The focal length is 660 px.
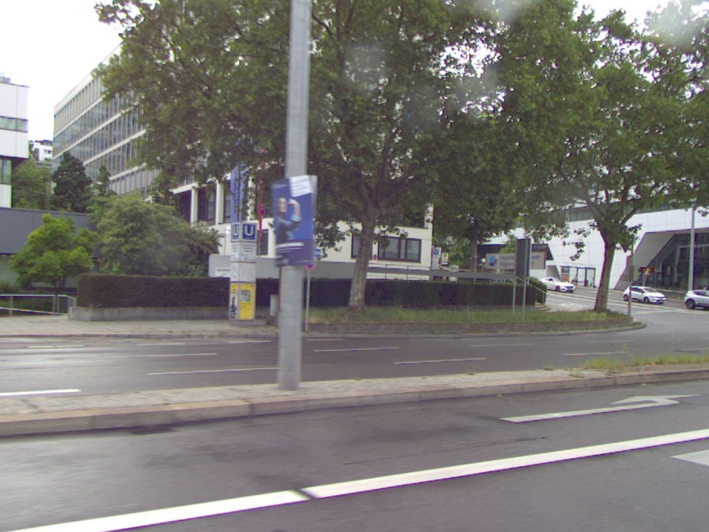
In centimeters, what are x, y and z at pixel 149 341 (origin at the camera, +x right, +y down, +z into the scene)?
(-588, 206, 1827)

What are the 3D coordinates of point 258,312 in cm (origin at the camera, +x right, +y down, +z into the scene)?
(-444, 204, 2996)

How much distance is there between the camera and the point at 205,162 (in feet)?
89.6

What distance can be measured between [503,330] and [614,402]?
1823 centimetres

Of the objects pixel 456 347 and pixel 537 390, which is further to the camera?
pixel 456 347

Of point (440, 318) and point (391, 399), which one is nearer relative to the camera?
point (391, 399)

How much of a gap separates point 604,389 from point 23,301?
2770 cm

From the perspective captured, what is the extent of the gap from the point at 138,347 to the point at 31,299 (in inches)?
680

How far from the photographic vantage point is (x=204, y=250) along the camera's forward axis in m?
36.5

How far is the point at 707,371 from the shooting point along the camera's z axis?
571 inches

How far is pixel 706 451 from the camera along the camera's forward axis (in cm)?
697

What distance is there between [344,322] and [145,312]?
850 cm

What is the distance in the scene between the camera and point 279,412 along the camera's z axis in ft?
27.3

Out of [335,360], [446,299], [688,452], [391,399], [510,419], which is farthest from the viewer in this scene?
[446,299]

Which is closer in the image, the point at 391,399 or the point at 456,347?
the point at 391,399

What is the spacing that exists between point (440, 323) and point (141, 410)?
20304mm

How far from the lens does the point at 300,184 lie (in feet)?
30.0

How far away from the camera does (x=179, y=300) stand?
2789 centimetres

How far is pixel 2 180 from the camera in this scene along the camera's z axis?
55598 millimetres

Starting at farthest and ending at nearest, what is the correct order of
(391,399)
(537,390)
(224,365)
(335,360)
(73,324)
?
(73,324) > (335,360) > (224,365) > (537,390) > (391,399)

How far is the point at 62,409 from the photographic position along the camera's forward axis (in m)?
6.63

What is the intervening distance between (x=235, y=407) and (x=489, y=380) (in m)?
4.42

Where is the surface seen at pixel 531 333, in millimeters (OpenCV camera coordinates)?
(7280, 2715, 28887)
